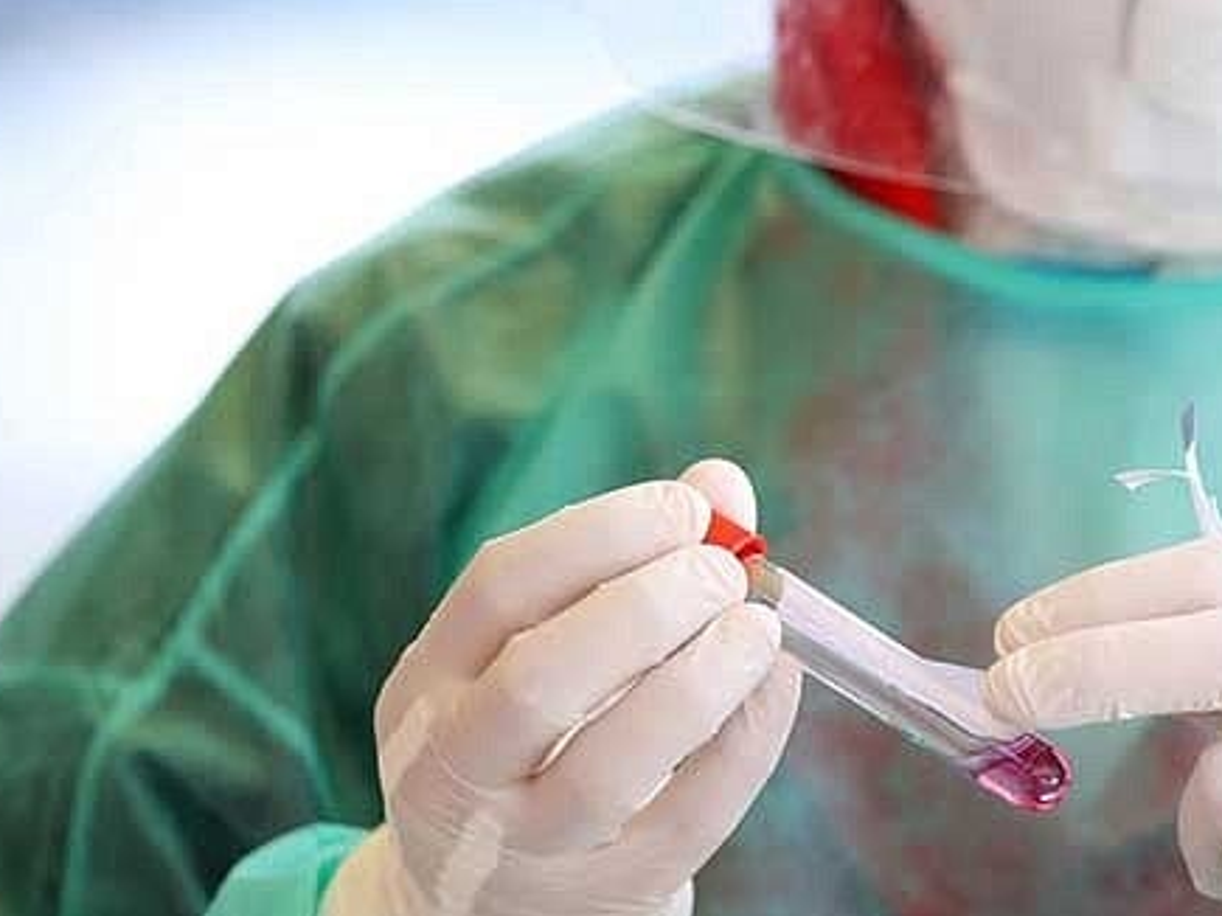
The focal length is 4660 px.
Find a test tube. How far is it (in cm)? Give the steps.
Pixel: (900, 684)
Endpoints: (709, 540), (1060, 802)
Size in pixels = √((1060 - 709)² + (802 - 540)²) = 438 px
Physical size ≈ 9.3 cm
Depth = focal length · physical size / size in pixels = 4660 · 9.3 / 438 = 98.9 cm
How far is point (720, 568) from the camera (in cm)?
99.6
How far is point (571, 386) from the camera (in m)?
1.193
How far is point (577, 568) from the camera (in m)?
1.010
